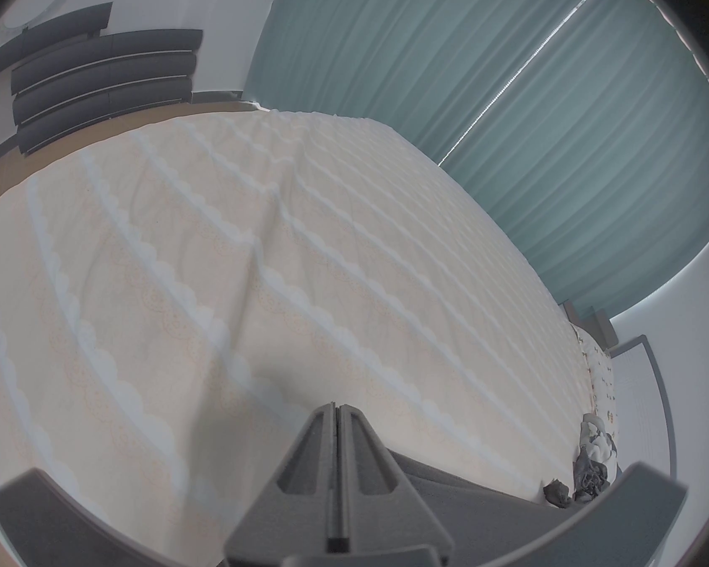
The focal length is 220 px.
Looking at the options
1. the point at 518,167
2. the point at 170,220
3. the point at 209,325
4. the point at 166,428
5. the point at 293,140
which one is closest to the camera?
the point at 166,428

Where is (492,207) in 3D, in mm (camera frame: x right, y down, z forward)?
(860, -478, 1200)

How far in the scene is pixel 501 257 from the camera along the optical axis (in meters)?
0.641

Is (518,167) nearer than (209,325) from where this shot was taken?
No

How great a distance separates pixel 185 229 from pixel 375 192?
0.319m

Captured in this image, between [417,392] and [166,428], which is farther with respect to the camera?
[417,392]

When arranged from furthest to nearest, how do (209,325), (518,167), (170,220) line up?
1. (518,167)
2. (170,220)
3. (209,325)

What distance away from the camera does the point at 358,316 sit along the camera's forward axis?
210 mm

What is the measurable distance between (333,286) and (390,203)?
0.812ft

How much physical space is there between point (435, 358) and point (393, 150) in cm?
67.2

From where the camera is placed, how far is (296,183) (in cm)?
28.3

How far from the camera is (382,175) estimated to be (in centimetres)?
45.8

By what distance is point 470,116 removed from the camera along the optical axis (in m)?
0.975

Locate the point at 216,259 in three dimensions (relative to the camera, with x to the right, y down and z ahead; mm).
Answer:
(-120, -23, 168)

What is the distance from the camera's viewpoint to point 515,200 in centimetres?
111.1

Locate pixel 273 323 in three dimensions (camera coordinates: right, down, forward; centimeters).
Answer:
(-6.4, 3.2, 16.3)

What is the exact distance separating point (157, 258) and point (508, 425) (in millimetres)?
469

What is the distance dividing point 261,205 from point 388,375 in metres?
0.220

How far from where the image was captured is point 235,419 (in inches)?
4.42

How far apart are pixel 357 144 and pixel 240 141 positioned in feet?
1.085

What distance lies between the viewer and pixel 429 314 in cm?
27.0

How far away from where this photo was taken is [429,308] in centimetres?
27.7
